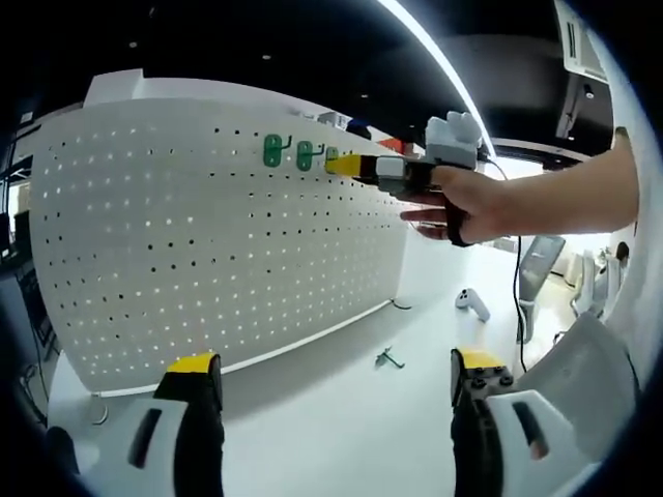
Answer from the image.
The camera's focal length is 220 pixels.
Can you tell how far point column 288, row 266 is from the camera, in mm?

It's about 316 mm away.

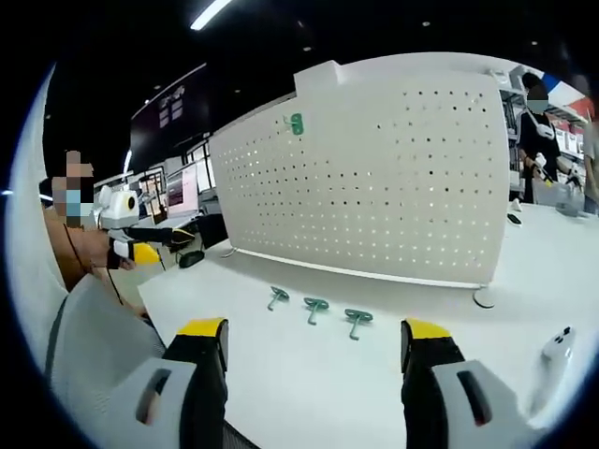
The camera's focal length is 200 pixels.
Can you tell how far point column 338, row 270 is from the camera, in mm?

It's about 421 mm away.

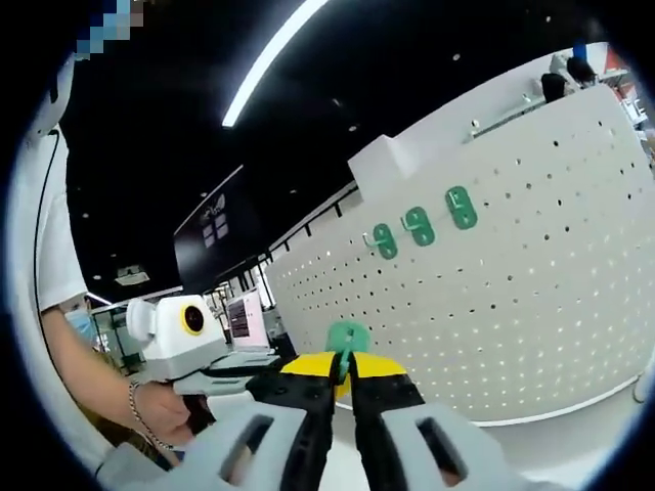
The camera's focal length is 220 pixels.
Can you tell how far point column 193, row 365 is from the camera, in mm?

It's about 123 mm away.

